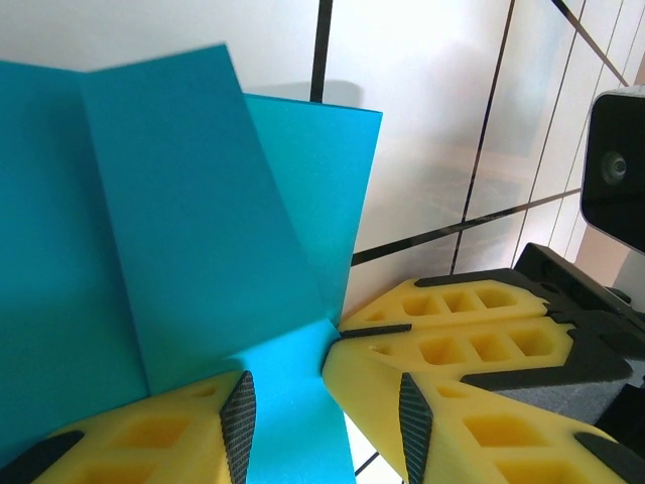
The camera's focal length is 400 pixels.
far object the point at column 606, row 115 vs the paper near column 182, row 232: the point at column 606, row 115
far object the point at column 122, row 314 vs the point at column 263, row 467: the point at column 263, row 467
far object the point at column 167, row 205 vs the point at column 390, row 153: the point at column 390, row 153
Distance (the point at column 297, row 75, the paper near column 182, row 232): 0.04 m
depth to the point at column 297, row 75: 0.08 m
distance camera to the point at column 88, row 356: 0.07 m
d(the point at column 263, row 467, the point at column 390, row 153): 0.09 m
